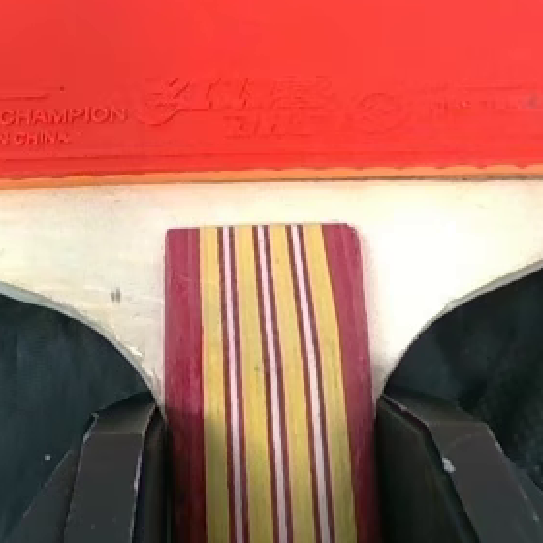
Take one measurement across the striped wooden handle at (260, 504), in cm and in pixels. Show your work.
Real span ≈ 2.2 cm
Edges: (176, 511), (373, 496)
Apparent span = √((373 - 176)² + (511 - 496)²) = 198 px
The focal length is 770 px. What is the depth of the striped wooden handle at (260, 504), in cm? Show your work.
Depth = focal length · real span / apparent span = 770 · 2.2 / 198 = 8.6 cm
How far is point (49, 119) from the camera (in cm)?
10.8
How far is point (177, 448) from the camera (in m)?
0.088
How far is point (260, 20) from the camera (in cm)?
10.9
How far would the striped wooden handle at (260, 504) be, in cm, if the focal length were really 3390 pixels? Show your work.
Depth = focal length · real span / apparent span = 3390 · 2.2 / 198 = 37.7 cm
